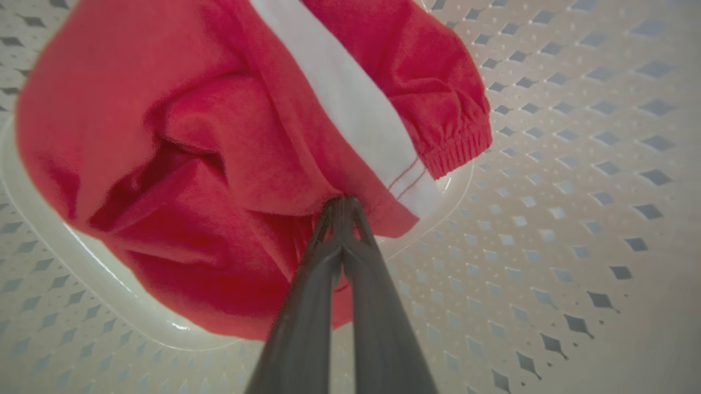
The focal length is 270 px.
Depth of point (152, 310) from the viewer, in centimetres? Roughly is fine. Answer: approximately 18 cm
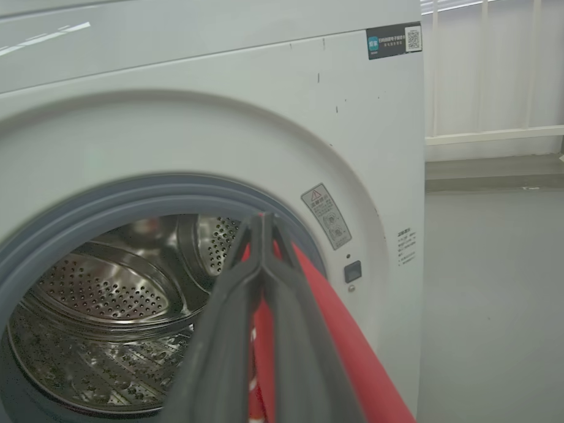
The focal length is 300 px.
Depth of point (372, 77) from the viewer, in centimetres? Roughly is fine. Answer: approximately 26 cm
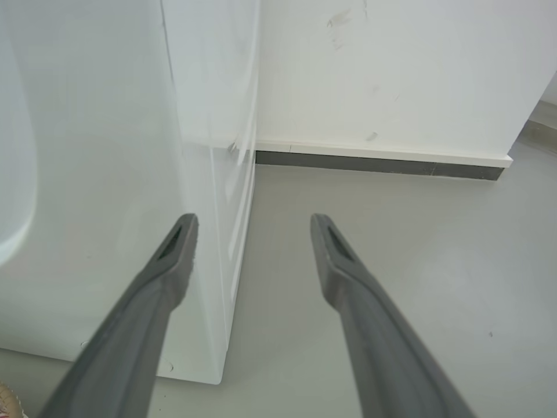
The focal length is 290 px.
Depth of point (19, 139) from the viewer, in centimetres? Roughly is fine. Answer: approximately 16 cm
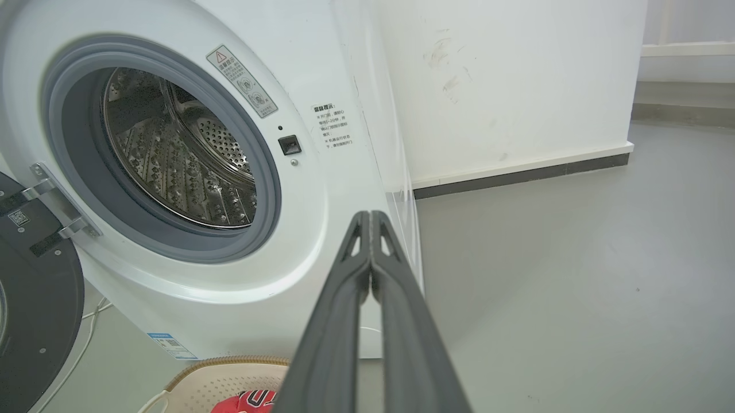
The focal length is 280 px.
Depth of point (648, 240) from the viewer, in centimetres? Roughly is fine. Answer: approximately 64 cm
